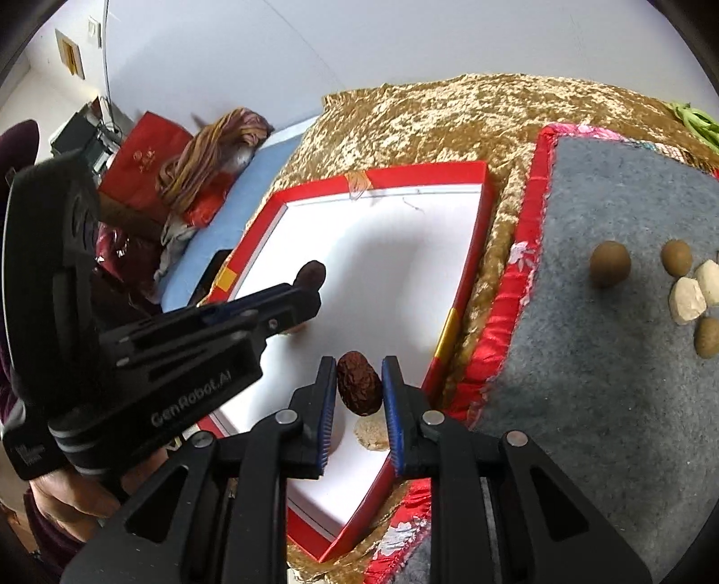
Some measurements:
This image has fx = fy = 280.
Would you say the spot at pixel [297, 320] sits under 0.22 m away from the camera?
Yes.
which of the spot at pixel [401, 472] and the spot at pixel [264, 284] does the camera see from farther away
The spot at pixel [264, 284].
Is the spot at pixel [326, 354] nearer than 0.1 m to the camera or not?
No.
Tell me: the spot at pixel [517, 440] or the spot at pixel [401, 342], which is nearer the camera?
The spot at pixel [517, 440].
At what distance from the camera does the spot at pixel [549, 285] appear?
0.120 m.
